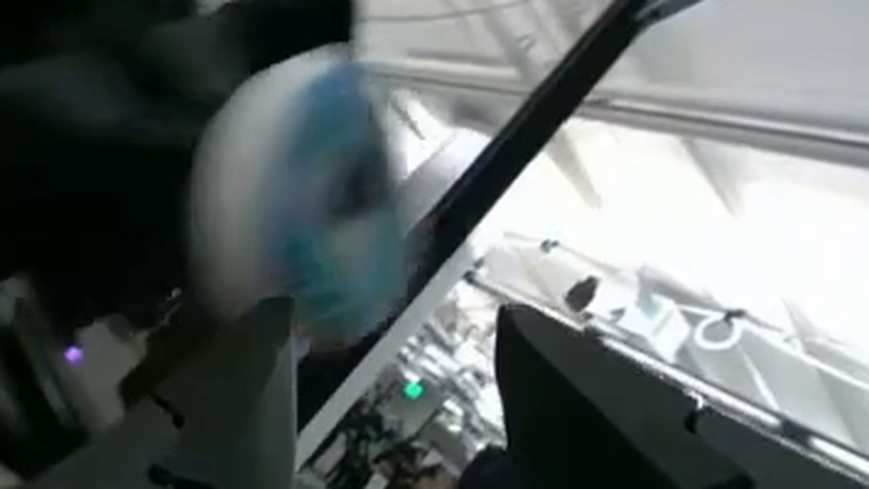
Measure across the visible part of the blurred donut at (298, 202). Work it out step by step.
True span ~ 3.4 cm
Opposite edges: (190, 196), (396, 196)
Span in the image = 396 - 190 = 206 px
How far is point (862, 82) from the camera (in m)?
2.357
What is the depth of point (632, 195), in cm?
375.6
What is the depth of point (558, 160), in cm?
402.2
